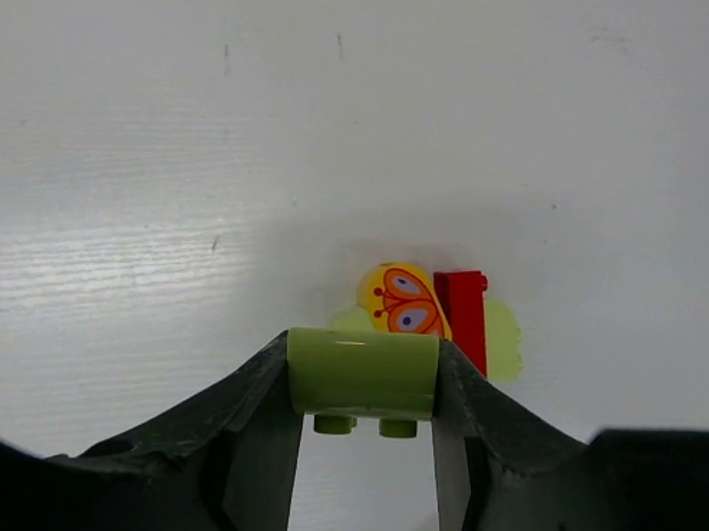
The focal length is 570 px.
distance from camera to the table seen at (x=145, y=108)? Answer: 31.4 cm
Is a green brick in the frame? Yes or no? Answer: yes
